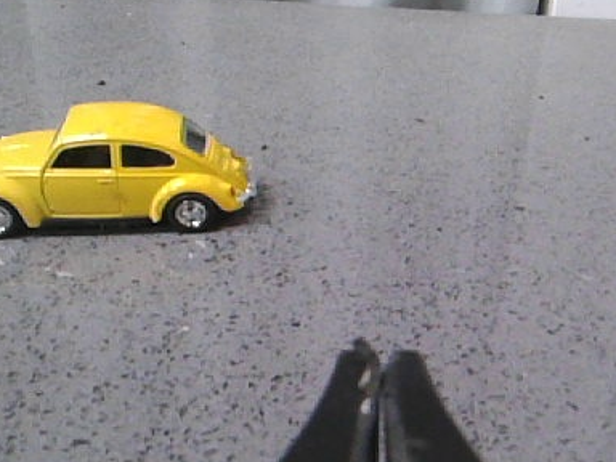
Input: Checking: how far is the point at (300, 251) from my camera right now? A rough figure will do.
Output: 30 centimeters
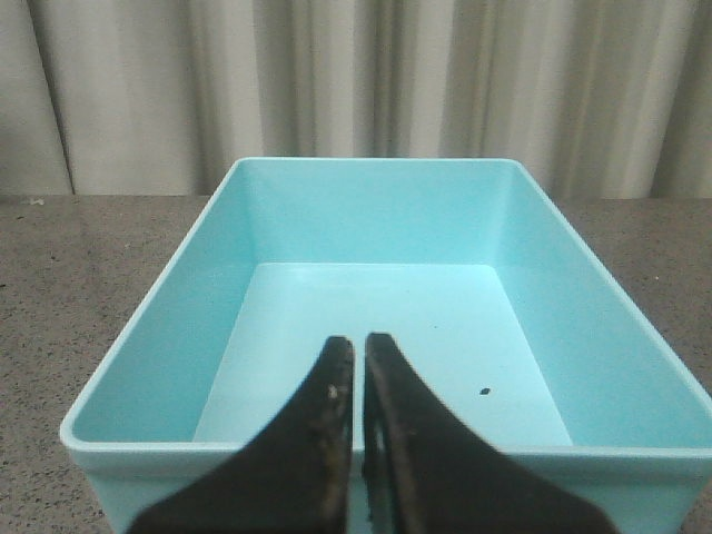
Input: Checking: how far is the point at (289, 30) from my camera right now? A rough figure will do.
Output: 61 centimeters
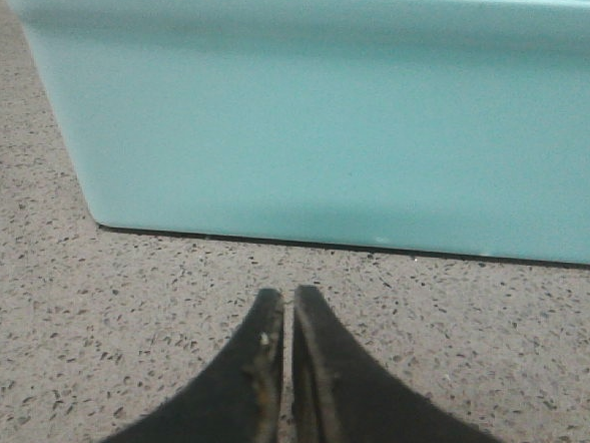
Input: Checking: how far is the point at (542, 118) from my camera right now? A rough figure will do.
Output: 16 centimeters
